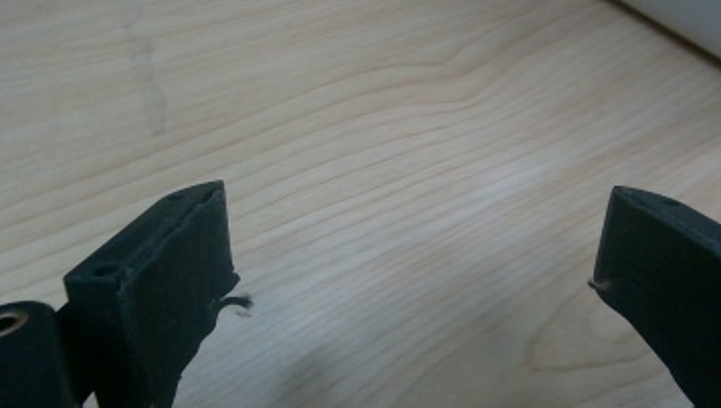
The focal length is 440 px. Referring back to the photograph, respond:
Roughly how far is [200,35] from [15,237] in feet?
0.41

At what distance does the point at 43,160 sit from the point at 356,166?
12.6 cm

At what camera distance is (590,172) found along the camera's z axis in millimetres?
146

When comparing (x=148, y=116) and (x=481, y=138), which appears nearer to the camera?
(x=481, y=138)

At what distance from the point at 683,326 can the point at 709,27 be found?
15.4cm

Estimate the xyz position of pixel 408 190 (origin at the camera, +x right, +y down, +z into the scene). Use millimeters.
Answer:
(17, -5, 149)

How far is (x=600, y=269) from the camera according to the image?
0.308 feet

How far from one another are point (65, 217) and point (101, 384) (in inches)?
4.46

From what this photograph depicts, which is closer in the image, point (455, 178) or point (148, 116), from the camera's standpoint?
point (455, 178)

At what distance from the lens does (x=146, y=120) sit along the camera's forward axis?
7.32 inches

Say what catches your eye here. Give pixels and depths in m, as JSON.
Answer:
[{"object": "box wall", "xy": [713, 11], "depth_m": 0.162}]

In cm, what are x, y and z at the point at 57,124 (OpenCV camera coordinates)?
(-13.0, -3.4, 19.0)

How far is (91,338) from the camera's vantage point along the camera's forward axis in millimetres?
65

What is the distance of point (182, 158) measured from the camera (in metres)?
0.17

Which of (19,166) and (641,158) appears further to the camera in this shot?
(19,166)

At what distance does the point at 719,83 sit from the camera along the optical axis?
0.17 m

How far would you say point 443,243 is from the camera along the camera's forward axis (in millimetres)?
136

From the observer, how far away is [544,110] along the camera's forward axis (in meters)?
0.17
